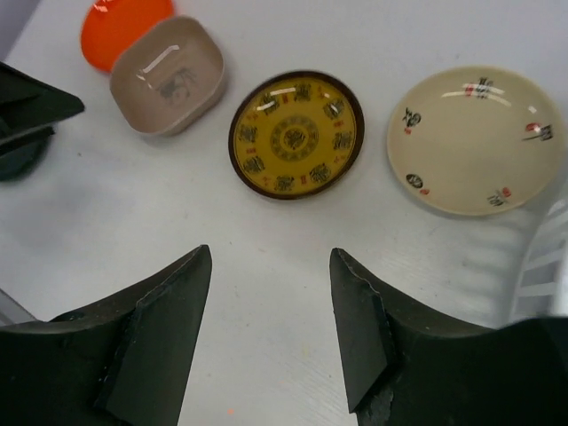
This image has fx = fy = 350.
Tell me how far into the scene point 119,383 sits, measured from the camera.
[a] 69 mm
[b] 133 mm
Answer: [a]
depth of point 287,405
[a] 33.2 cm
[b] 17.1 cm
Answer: [a]
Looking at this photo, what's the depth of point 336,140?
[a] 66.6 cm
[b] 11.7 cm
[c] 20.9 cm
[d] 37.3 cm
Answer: [d]
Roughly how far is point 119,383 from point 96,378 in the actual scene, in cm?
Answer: 0.9 cm
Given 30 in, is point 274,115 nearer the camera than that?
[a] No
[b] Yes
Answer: [b]
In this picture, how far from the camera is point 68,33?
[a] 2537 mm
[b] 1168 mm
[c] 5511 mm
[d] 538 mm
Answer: [d]
